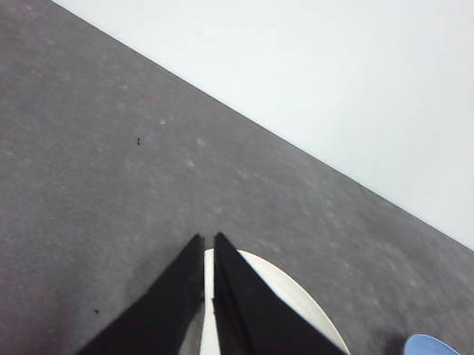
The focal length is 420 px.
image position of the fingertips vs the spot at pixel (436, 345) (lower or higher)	higher
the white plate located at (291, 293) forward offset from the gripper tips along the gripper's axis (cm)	24
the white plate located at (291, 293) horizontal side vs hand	right
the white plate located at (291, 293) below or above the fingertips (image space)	below
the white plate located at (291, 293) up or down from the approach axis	down
